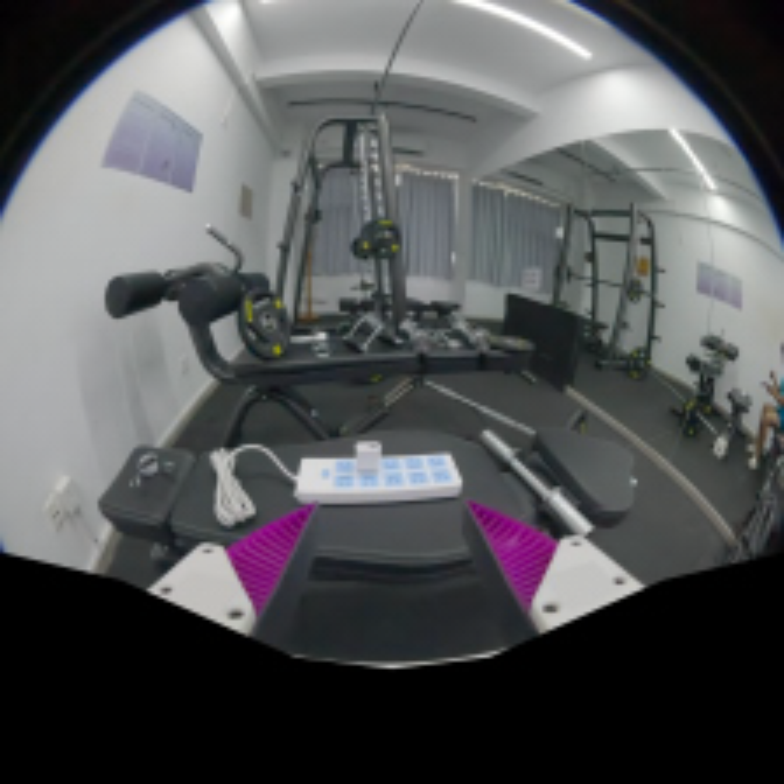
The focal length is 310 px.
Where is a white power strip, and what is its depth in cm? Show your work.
Location: (379, 477)
Edge pixels: (298, 482), (459, 476)
Size in pixels = sqrt((459 - 298)^2 + (482 - 476)^2) = 161 px
True size ≈ 29.1 cm
Depth = focal length * true size / size in pixels = 310 * 29.1 / 161 = 56.0 cm
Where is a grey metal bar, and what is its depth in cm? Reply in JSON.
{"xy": [533, 481], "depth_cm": 62.7}
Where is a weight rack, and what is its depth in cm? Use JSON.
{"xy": [397, 274], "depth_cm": 227.5}
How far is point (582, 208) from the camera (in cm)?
408.8
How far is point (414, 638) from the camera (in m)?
0.691
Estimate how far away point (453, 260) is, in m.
4.640
